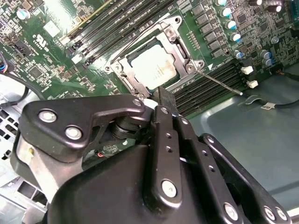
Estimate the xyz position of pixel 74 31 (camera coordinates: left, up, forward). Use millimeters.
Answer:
(78, 84, 193)

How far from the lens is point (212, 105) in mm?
246

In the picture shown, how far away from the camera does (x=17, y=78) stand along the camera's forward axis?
0.706 feet

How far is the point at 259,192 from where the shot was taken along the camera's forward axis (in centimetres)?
8.8

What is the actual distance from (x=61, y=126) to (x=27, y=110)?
0.014 metres

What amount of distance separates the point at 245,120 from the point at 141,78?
127 mm

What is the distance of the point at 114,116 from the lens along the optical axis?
9.7cm

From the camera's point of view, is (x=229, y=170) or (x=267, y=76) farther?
(x=267, y=76)

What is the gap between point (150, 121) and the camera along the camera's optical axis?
0.369ft

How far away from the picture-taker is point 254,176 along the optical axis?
15.7cm

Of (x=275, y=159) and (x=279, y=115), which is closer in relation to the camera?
(x=275, y=159)

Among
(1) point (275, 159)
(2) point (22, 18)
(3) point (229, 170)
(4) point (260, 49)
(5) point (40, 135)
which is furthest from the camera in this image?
(4) point (260, 49)

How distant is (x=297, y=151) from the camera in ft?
0.499

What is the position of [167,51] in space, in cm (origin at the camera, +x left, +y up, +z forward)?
(-2.0, 6.5, 20.2)

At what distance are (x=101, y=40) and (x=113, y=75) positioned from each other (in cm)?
4.2

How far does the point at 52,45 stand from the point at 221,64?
0.194 metres

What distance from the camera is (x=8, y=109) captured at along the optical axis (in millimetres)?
254

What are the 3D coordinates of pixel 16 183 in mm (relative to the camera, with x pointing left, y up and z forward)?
(160, -88, 220)

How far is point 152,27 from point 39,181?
176 millimetres

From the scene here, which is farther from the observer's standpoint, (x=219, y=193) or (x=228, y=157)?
(x=228, y=157)

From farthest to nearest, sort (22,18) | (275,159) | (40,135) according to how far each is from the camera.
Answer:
1. (22,18)
2. (275,159)
3. (40,135)

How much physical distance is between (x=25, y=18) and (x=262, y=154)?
26.7 centimetres

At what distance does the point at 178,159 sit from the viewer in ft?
0.261
